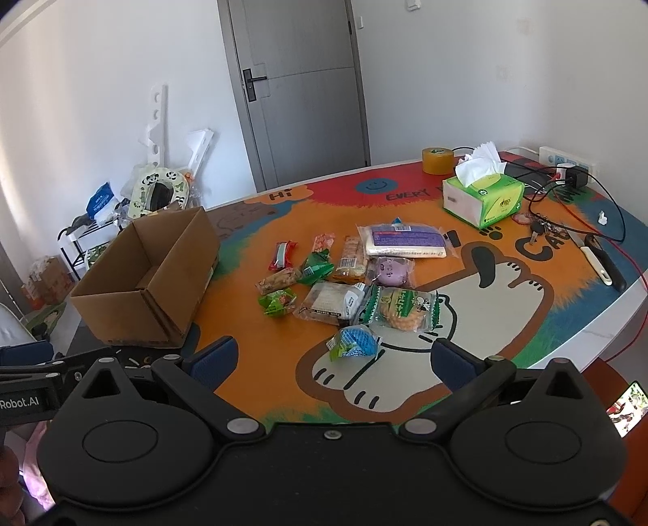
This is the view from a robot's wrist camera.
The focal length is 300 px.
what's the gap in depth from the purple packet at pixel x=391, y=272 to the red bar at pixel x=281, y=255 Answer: 77 mm
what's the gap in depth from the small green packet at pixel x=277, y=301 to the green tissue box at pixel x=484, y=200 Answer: 79 mm
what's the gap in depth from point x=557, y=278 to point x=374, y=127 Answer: 1549 mm
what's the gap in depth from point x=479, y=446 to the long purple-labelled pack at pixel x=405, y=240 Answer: 346 mm
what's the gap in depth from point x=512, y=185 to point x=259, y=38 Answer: 1033 mm
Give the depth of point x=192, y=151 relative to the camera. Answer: 1725 mm
